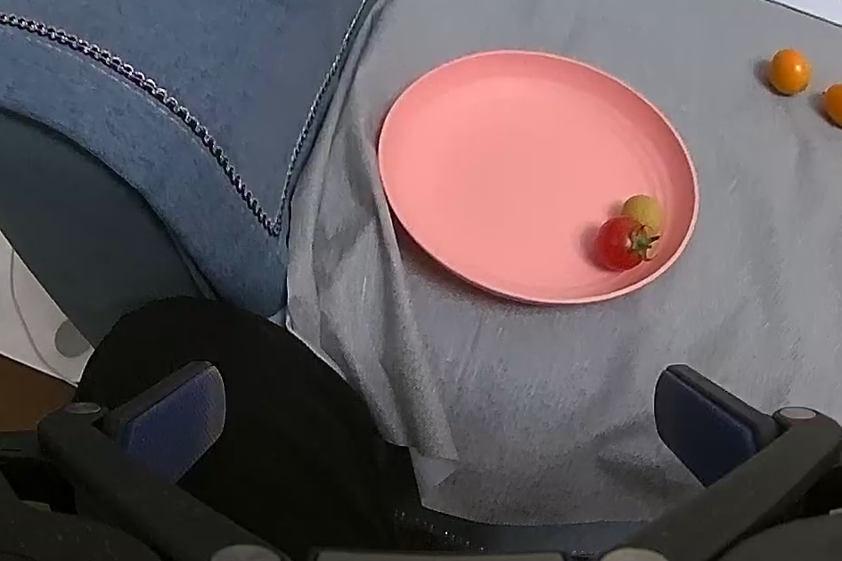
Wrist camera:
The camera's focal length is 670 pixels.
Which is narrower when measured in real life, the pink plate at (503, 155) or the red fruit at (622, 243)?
The red fruit.
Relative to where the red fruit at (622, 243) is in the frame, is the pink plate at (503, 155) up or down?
Up.
